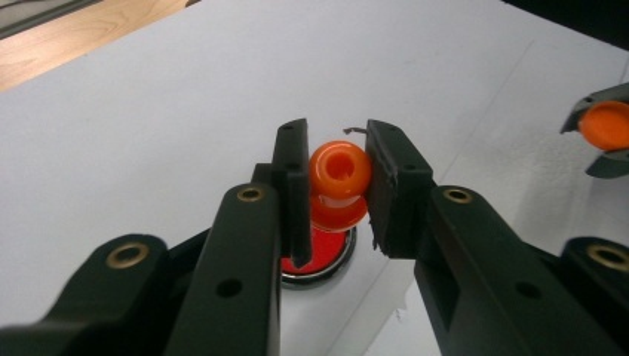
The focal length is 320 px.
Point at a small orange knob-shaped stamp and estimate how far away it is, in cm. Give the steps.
Pixel: (338, 160)
Endpoints: (340, 141), (340, 230)
Size in pixels = 230 - 141 = 89 px
Real size: about 2.9 cm
Depth = focal length * real size / size in pixels = 320 * 2.9 / 89 = 10.4 cm
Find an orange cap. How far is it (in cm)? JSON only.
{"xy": [604, 123], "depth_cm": 16.8}
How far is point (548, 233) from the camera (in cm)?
22.3
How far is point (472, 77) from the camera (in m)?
0.308
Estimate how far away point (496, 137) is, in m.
0.268
